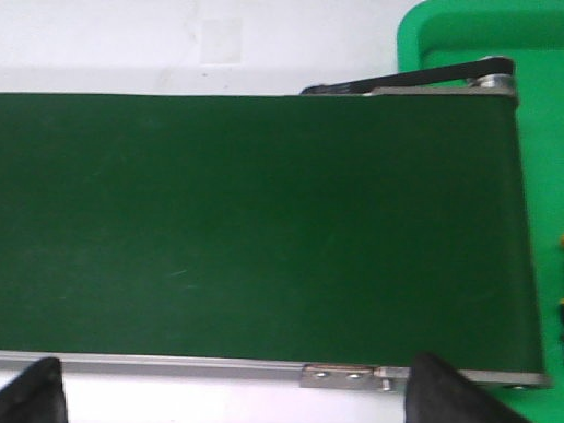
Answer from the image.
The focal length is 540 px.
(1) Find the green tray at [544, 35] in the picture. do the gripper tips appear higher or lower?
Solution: lower
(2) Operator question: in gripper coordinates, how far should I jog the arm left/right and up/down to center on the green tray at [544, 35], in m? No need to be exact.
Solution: 0.21 to the right, 0.08 up
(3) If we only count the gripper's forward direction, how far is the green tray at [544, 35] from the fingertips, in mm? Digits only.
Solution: 311
